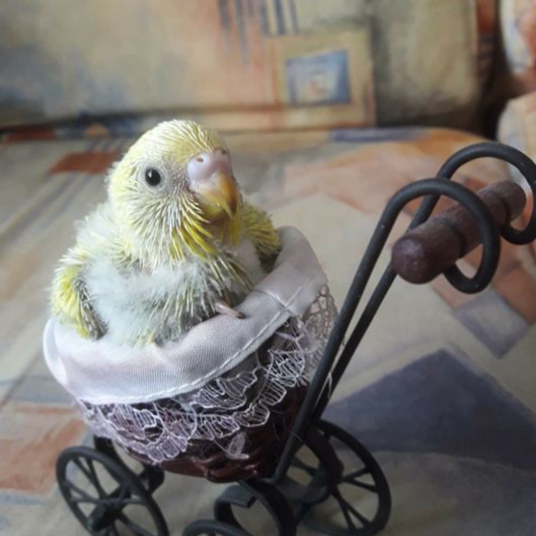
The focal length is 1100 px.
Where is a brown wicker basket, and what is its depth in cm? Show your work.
Location: (252, 448)
Edge pixels: (143, 463), (304, 395)
Apparent span = sqrt((304 - 143)^2 + (463 - 395)^2) = 175 px
Actual span: about 6.4 cm
Depth = focal length * actual span / apparent span = 1100 * 6.4 / 175 = 40.2 cm
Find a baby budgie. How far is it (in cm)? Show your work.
Location: (163, 243)
Edge pixels: (86, 337), (229, 156)
Apparent span = sqrt((229 - 86)^2 + (337 - 156)^2) = 231 px
Actual span: about 8.0 cm
Depth = focal length * actual span / apparent span = 1100 * 8.0 / 231 = 38.1 cm
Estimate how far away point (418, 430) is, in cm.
48.1
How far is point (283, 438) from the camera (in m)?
0.410
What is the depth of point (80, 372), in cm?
39.1
